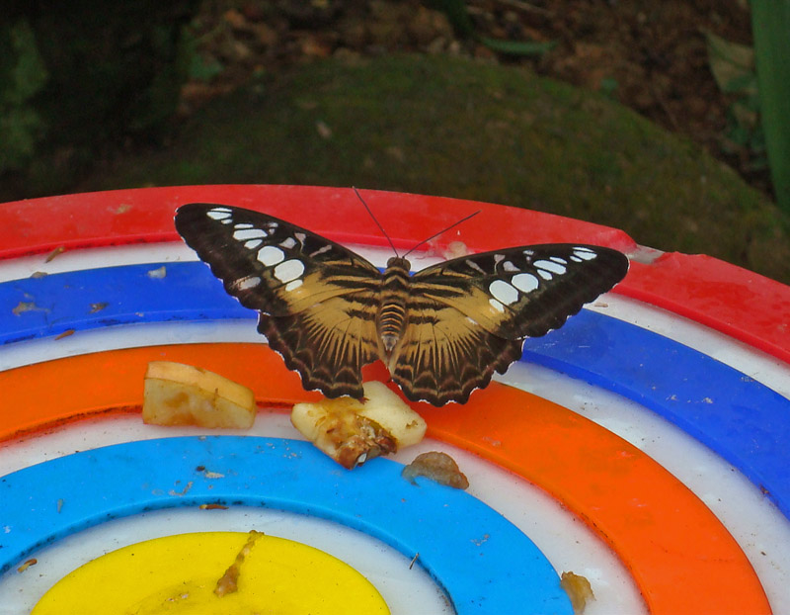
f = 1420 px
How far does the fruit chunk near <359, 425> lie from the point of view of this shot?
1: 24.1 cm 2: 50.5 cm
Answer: 1
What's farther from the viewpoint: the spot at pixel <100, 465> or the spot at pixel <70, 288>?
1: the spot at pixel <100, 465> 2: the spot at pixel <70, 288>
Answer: 2
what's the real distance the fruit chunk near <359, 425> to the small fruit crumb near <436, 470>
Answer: 1.6 cm
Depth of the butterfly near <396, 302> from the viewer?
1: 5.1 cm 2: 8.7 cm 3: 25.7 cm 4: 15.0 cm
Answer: 3
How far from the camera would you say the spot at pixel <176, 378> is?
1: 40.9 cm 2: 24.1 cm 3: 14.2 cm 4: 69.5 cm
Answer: 2
